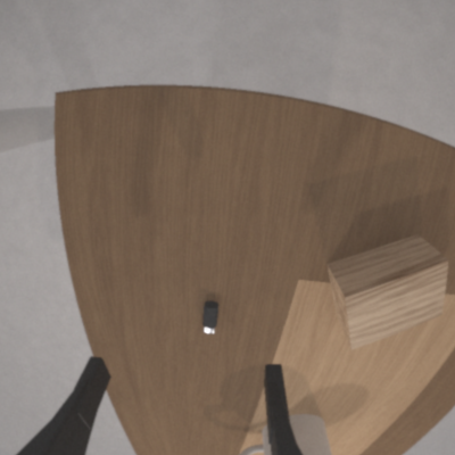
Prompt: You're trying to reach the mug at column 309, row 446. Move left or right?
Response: From what I can see, right.

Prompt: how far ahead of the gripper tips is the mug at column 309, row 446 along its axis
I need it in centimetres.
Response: It's 3.4 cm.

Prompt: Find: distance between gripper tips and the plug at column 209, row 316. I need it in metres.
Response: About 0.064 m from the plug at column 209, row 316.

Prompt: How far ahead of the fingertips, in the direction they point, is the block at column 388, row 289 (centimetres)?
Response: Approx. 3.2 cm.

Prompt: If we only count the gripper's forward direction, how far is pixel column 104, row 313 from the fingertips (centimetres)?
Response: Roughly 7.0 cm ahead of the tips.

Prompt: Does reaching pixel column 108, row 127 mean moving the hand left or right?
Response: Left, judging by the image.

